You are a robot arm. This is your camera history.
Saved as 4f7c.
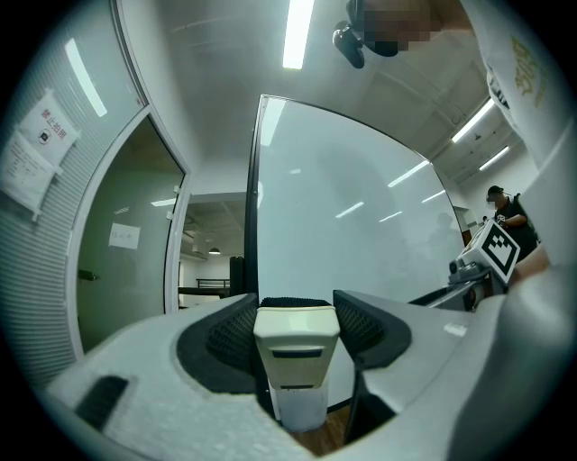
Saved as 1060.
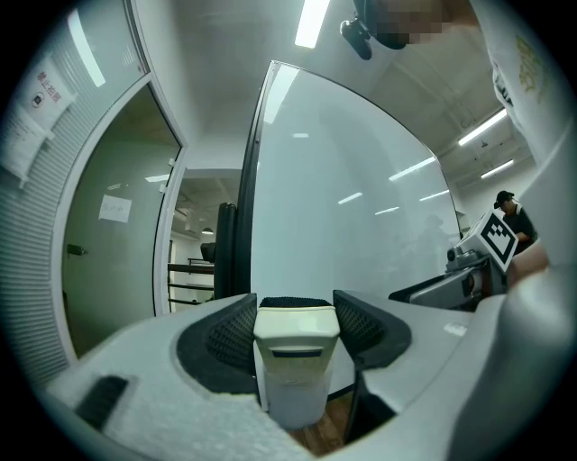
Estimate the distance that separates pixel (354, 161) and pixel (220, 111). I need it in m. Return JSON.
{"answer_m": 2.52}
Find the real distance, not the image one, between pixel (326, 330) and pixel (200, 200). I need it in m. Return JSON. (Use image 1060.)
{"answer_m": 4.47}
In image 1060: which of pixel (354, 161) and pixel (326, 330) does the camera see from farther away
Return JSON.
{"answer": "pixel (354, 161)"}
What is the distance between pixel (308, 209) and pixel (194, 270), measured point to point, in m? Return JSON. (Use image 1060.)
{"answer_m": 1.61}
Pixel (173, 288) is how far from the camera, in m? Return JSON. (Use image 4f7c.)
{"answer_m": 1.12}
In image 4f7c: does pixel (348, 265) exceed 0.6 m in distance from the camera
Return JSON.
{"answer": false}
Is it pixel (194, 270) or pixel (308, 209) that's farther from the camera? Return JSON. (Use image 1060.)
{"answer": "pixel (194, 270)"}
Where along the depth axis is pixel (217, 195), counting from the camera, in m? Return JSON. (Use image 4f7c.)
{"answer_m": 1.65}
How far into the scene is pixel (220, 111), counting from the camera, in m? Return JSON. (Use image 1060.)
{"answer_m": 1.60}
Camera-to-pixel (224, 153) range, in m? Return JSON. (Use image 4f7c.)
{"answer_m": 1.81}
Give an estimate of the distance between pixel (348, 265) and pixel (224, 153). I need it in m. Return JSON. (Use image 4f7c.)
{"answer_m": 2.28}
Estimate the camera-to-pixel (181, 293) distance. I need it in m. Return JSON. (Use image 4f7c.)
{"answer_m": 1.23}
